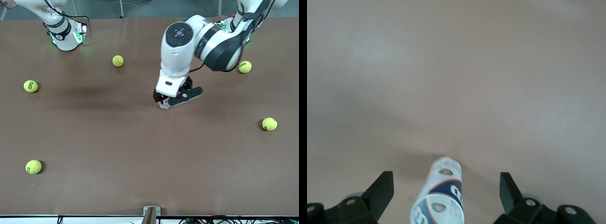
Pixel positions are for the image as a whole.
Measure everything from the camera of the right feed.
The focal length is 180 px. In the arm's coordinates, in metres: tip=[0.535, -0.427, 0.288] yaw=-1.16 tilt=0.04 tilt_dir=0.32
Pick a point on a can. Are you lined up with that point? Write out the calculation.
Can: at (440, 198)
Going straight down, the gripper lands at: (453, 132)
Offset right in the picture ≈ -0.014 m
Offset up in the picture ≈ -0.058 m
Picture right, in the arm's axes = (cos(yaw), sin(yaw)) = (cos(-1.16), sin(-1.16)) = (0.399, -0.917)
Picture up, in the arm's axes = (-sin(yaw), cos(yaw)) = (0.917, 0.399)
Move = offset right × picture right + offset up × picture up = -0.014 × (0.399, -0.917) + (-0.058) × (0.917, 0.399) = (-0.059, -0.010) m
Goal = tip + move = (0.535, -0.427) + (-0.059, -0.010) = (0.476, -0.437) m
Length of the move = √((-0.059)² + (-0.010)²) = 0.060 m
Lined up (within 0.02 m)? 0.060 ≥ 0.02, so no
